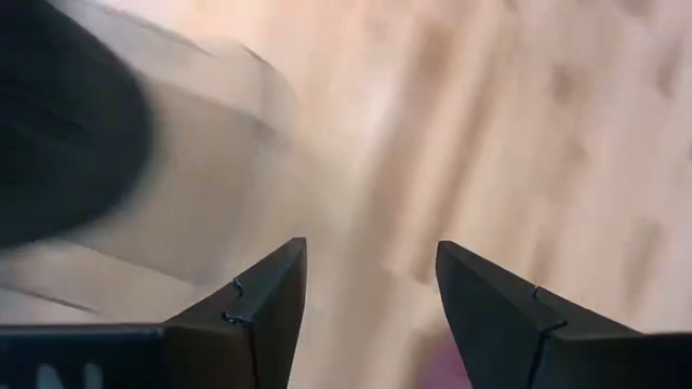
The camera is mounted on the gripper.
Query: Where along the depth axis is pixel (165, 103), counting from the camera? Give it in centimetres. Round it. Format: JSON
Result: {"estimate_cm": 30}
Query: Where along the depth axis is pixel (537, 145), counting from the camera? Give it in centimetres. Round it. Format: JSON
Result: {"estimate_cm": 34}
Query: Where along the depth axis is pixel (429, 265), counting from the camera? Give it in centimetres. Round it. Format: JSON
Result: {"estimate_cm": 32}
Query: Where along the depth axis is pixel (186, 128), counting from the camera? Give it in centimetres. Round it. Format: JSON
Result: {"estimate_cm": 30}
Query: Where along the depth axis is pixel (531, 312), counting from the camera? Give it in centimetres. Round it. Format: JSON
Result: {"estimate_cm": 6}
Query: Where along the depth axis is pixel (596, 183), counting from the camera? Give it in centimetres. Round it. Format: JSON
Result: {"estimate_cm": 35}
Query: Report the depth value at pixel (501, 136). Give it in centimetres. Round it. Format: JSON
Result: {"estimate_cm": 34}
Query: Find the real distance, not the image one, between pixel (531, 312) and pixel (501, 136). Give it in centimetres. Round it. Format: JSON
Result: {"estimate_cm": 31}
